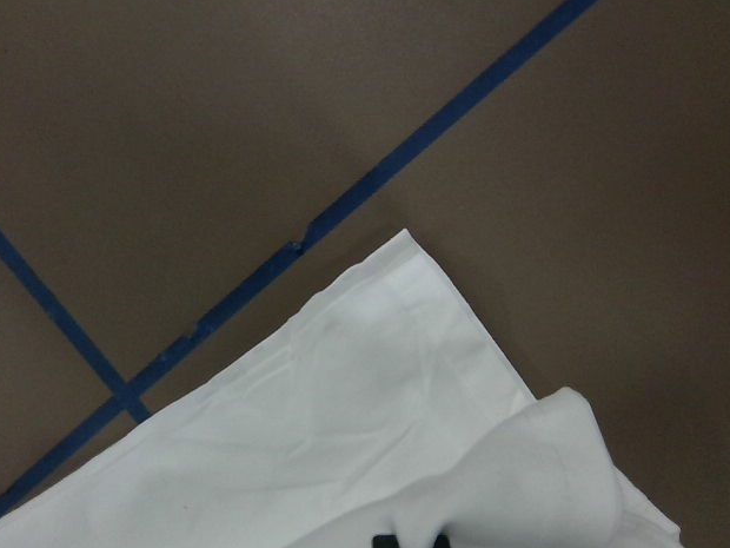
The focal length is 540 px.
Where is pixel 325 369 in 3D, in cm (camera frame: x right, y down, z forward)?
(-2.0, 4.8, 27.4)

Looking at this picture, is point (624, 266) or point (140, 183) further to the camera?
point (140, 183)

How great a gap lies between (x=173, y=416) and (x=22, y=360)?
0.092 m

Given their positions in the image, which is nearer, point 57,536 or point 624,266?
point 624,266

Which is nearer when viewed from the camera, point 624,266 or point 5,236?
point 624,266

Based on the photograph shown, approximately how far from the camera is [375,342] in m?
0.271

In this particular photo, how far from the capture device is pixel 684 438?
0.260m

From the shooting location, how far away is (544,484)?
0.177 meters

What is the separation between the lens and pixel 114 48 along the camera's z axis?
0.284 meters

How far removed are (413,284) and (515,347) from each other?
0.058 meters

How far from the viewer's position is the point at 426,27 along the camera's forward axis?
26.6 centimetres

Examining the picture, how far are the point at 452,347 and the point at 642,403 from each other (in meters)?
0.094

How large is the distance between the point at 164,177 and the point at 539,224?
0.193 m

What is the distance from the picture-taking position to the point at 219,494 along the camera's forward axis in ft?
0.937

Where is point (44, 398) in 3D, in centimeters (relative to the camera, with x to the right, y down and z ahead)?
(-17.6, 6.9, 29.8)

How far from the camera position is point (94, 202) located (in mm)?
289

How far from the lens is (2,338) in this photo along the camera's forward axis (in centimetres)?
29.9

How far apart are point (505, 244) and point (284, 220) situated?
11.1cm

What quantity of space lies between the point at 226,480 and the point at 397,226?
15.9cm

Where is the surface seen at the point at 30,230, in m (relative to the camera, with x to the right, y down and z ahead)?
(-0.182, -0.024, 0.294)

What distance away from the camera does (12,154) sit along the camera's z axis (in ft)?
0.963
